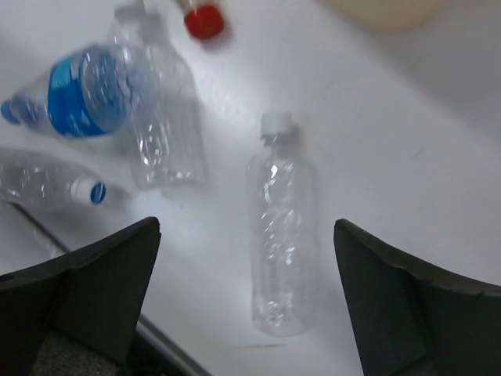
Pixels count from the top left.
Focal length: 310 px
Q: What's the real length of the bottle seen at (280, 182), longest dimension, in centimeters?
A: 24.0
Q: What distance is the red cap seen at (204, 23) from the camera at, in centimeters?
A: 30.6
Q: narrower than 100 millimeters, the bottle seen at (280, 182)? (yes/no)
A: yes
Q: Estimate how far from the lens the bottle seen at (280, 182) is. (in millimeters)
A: 333
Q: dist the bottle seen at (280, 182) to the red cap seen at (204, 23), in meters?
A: 0.179
